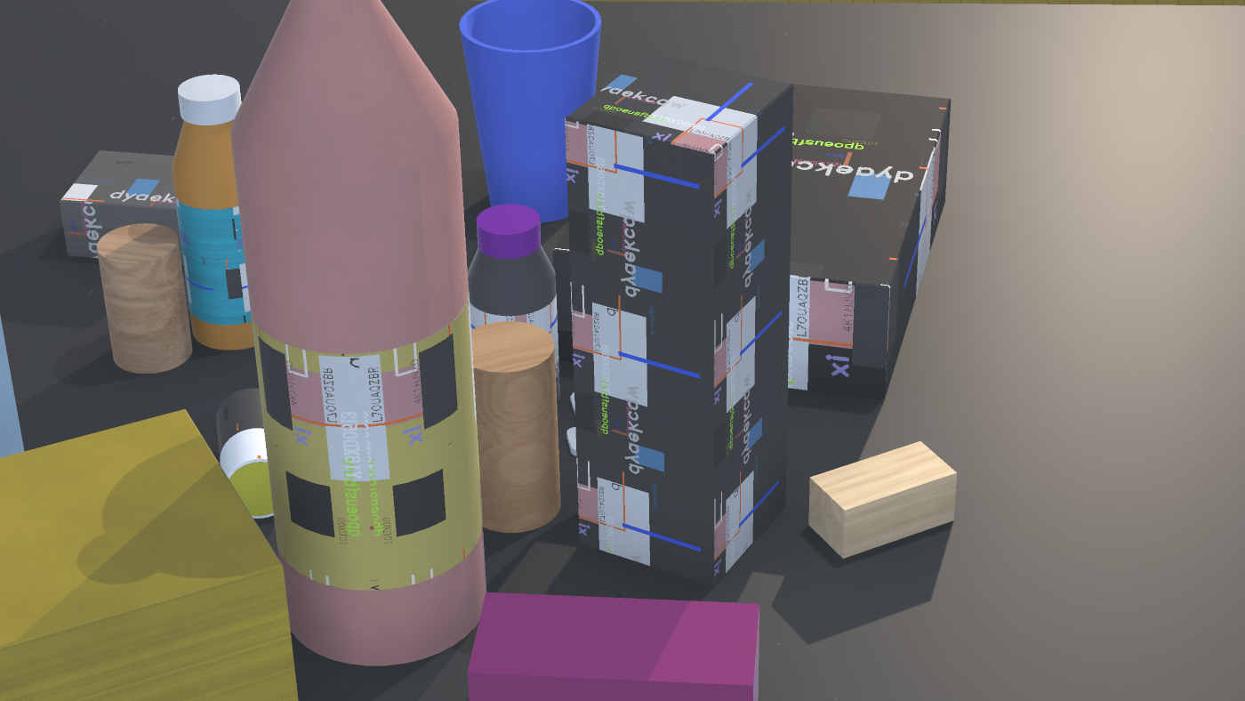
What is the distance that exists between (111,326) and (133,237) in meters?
0.046

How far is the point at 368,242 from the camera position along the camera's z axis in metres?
0.941

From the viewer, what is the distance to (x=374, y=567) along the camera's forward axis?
3.347ft

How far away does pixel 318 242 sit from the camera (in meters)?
0.941

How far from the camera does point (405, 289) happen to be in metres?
0.958

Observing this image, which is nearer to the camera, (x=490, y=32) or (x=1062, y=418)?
(x=1062, y=418)

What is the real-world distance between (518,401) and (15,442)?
0.713ft

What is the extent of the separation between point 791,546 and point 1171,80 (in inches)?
21.09

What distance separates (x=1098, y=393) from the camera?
1.216 meters

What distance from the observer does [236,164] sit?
953mm

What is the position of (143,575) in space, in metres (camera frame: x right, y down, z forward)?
(-0.184, 0.086, 0.955)

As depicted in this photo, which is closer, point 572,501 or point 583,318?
point 583,318

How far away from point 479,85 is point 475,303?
195mm

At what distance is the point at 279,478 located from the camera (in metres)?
1.019

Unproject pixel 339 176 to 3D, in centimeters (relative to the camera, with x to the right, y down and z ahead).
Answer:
(-10.5, -6.5, 92.5)

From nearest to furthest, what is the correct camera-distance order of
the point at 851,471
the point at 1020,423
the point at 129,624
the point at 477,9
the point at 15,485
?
the point at 129,624 < the point at 15,485 < the point at 851,471 < the point at 1020,423 < the point at 477,9

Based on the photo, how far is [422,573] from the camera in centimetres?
102.9
